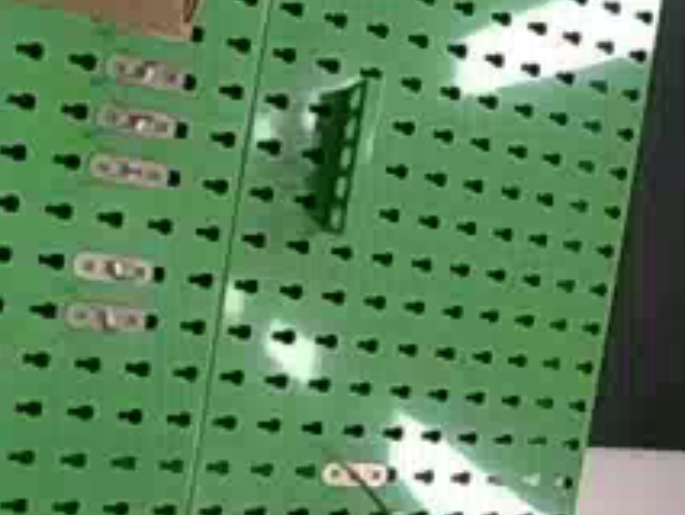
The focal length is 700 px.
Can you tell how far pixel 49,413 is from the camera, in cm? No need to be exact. That's 68 cm.
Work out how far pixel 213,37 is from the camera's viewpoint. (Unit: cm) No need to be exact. That's 70 cm.
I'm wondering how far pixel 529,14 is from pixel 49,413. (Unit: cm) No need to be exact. 68 cm
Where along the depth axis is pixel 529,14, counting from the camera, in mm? 812 mm or so.
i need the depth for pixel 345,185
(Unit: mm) Its depth is about 703 mm.
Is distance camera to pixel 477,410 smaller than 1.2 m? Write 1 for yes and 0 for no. 1
